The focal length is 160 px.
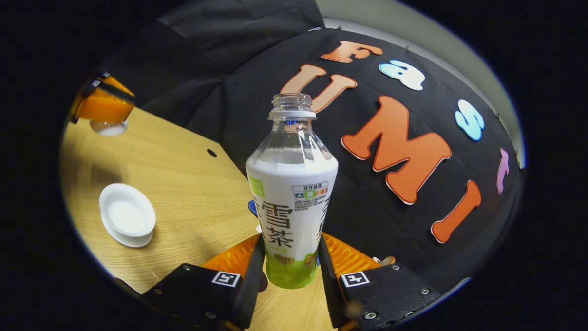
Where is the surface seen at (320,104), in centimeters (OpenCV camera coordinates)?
(10.4, -27.1, 56.8)

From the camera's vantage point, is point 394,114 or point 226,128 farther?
point 226,128

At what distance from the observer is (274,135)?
84 millimetres

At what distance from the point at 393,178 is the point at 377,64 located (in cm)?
60.3

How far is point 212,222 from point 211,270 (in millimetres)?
262

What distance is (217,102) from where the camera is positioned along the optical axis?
2.376 ft

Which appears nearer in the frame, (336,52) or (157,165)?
(157,165)

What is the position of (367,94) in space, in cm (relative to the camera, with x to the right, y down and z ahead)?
(28.6, -31.5, 50.7)

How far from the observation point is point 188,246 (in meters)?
0.18

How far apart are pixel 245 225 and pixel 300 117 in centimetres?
34.9

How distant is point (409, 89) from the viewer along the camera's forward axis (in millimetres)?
442

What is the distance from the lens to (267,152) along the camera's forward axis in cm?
7.8

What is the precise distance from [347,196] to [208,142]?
0.66 metres

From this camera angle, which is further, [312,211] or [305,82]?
[305,82]

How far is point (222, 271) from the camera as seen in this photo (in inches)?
2.45

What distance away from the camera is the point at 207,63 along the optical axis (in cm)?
59.2

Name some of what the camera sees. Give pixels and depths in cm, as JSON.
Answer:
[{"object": "wooden table", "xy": [181, 192], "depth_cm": 28.4}]

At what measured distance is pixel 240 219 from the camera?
14.18 inches
